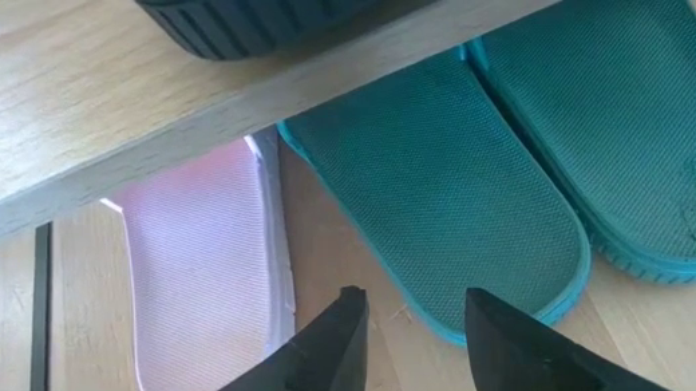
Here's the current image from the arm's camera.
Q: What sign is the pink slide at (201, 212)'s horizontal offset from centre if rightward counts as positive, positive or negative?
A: Negative
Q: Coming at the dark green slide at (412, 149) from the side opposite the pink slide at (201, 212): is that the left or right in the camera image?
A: Right
